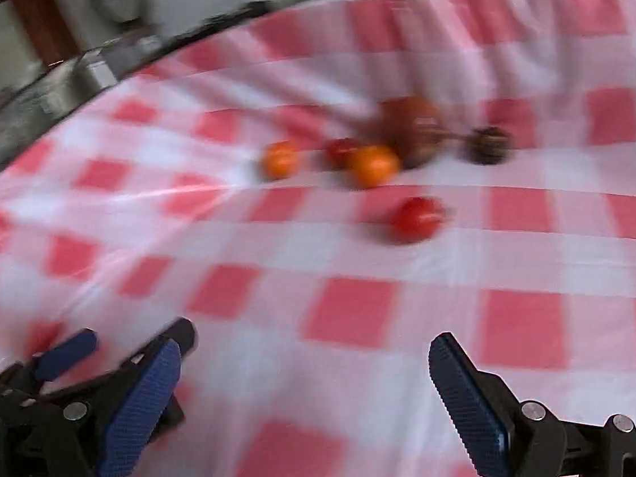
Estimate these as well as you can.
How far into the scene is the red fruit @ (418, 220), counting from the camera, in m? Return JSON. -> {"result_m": 0.238}
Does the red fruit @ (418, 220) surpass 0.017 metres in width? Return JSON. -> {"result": true}
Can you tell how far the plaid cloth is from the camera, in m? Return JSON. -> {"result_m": 0.177}
